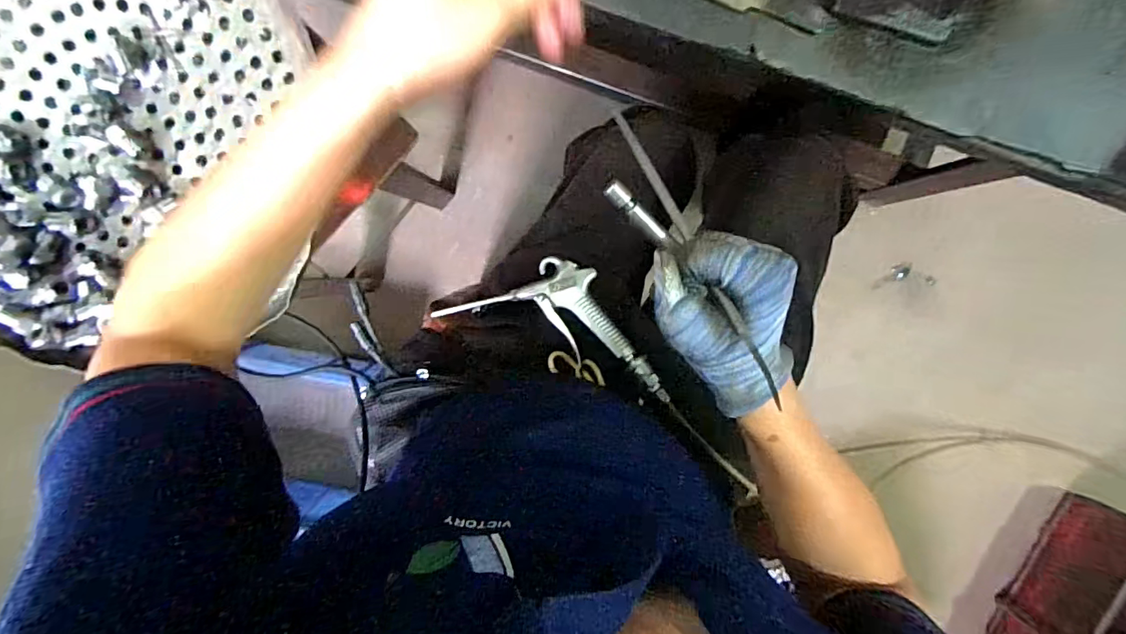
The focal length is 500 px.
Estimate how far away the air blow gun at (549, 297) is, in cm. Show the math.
Edges: (431, 311), (670, 400)
Real span: about 24.8 cm
Apparent span = sqrt((670 - 431)^2 + (400 - 311)^2) = 255 px
Distance from the camera = focal length * real span / apparent span = 500 * 24.8 / 255 = 48.6 cm
